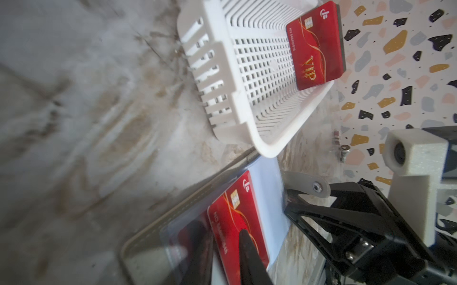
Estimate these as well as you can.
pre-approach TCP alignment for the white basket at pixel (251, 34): Right: 2.5 centimetres, up: 11.1 centimetres.
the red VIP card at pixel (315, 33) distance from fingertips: 25.3 centimetres.
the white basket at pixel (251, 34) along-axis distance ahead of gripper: 12.6 centimetres.
